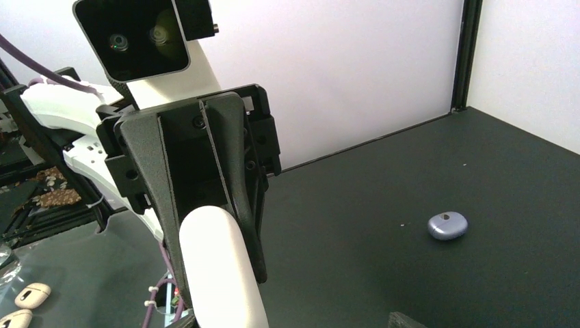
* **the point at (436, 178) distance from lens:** 0.62 m.
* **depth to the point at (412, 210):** 0.56 m.
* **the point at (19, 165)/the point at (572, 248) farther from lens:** The point at (19, 165).
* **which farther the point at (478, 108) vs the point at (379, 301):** The point at (478, 108).
